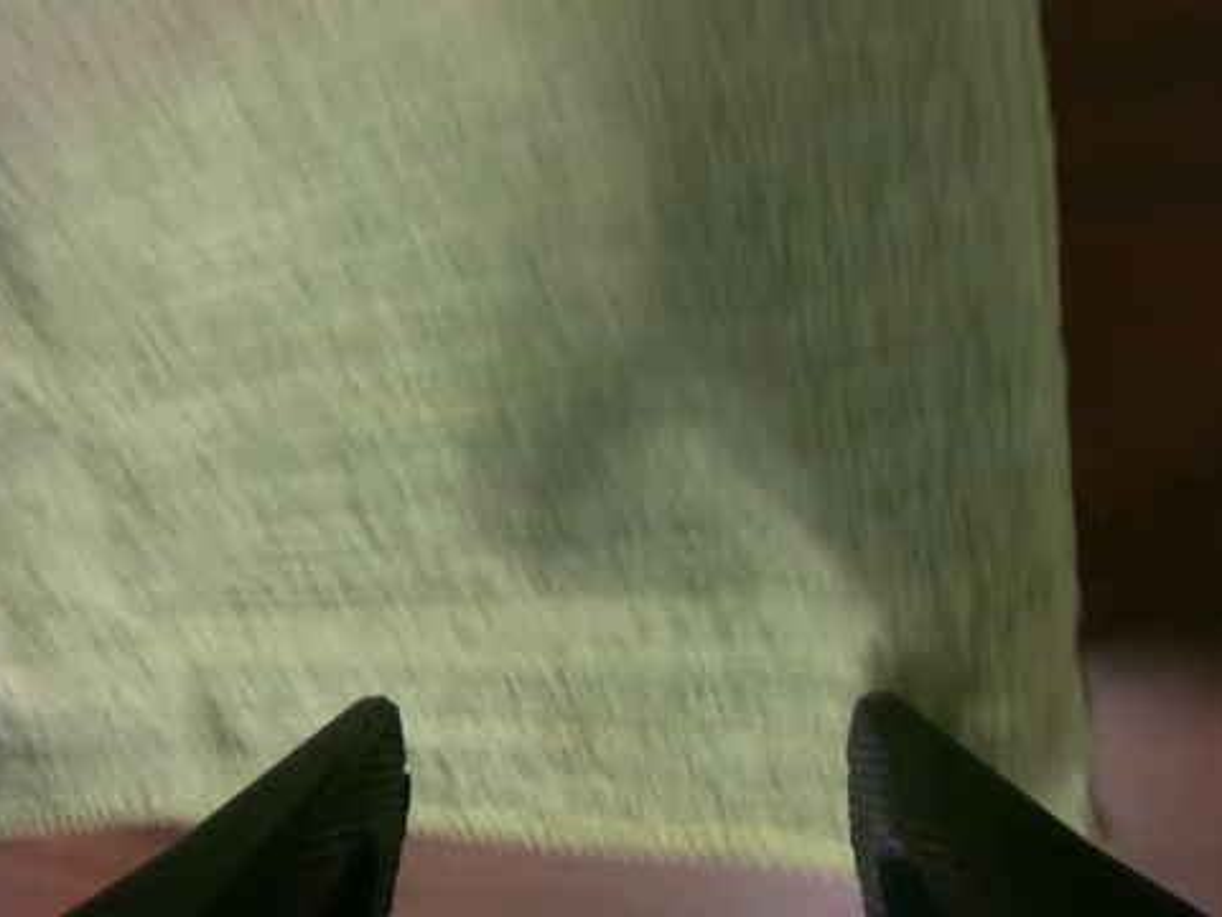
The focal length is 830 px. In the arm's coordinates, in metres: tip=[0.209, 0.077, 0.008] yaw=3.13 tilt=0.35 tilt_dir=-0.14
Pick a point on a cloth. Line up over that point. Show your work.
Cloth: at (439, 352)
Where the gripper would land: (666, 660)
Gap right in the picture: about -0.032 m
Gap up in the picture: about 0.040 m
Picture right, in the arm's axes = (cos(yaw), sin(yaw)) = (cos(3.13), sin(3.13)) = (-1.000, 0.012)
Picture up, in the arm's axes = (-sin(yaw), cos(yaw)) = (-0.012, -1.000)
Move = gap right * picture right + gap up * picture up = -0.032 * (-1.000, 0.012) + 0.040 * (-0.012, -1.000) = (0.032, -0.040) m
Goal = tip + move = (0.209, 0.077) + (0.032, -0.040) = (0.241, 0.037) m
Distance to move = sqrt(0.032^2 + (-0.040)^2) = 0.051 m
Lined up before moving (within 0.02 m)? 0.051 >= 0.02, so no
